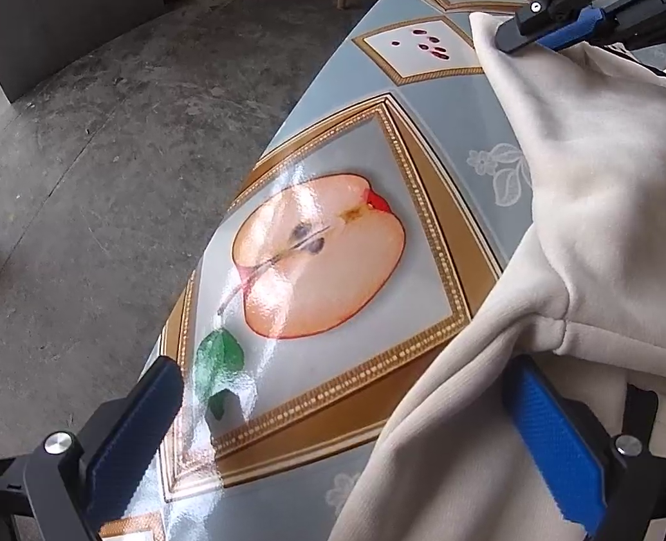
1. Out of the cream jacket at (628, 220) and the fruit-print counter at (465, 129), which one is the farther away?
the fruit-print counter
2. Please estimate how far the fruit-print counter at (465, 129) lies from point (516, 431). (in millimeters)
125 mm
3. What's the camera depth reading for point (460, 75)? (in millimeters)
179 mm
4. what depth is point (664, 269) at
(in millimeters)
106 mm
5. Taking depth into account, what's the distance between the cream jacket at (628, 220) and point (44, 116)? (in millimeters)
1114 mm
